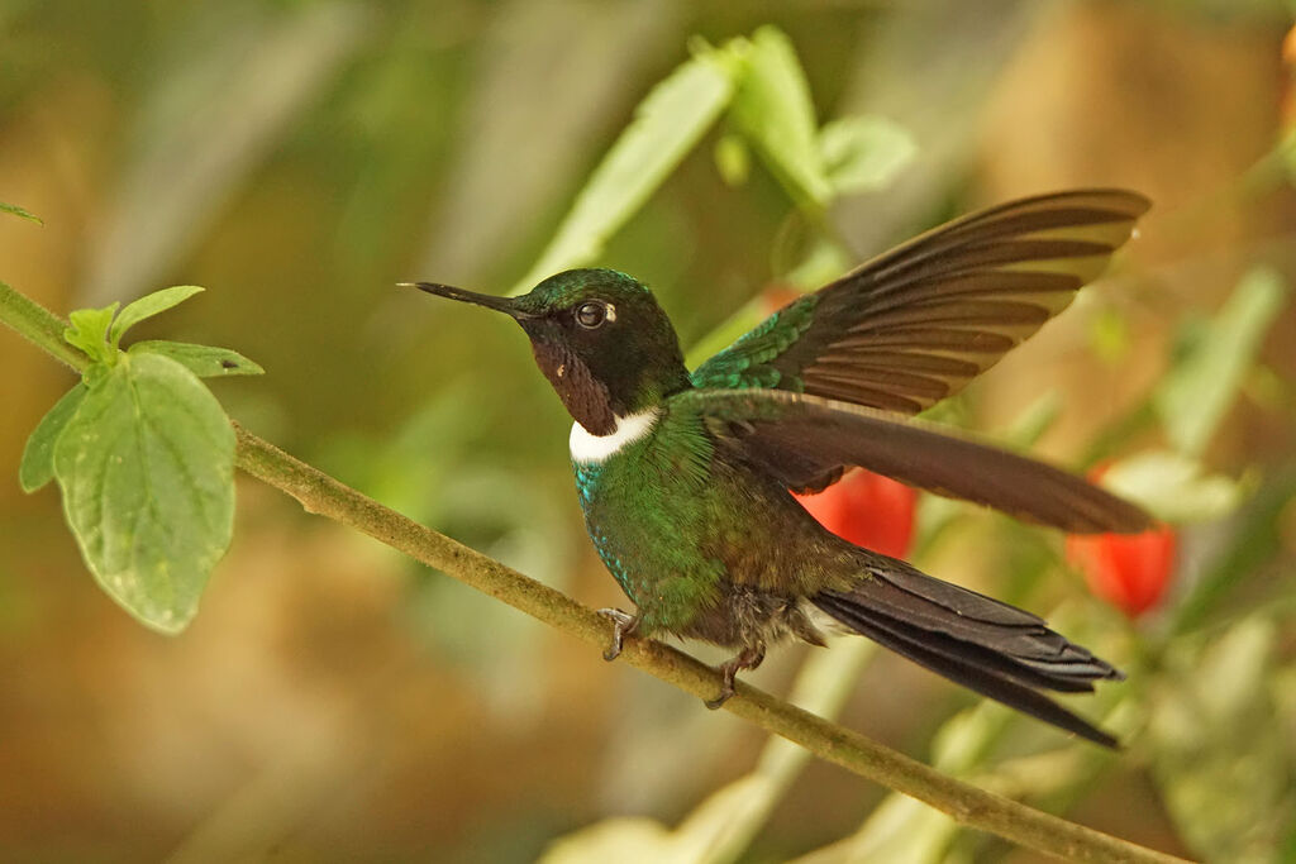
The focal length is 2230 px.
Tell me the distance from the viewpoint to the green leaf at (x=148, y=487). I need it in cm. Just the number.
24.0

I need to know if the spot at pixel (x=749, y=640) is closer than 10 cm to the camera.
No

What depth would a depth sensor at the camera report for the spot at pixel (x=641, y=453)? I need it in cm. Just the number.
27.8

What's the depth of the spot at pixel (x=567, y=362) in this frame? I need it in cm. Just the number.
26.6

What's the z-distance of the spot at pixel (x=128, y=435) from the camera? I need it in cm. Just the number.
24.4

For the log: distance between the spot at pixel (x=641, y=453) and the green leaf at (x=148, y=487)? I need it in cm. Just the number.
6.6

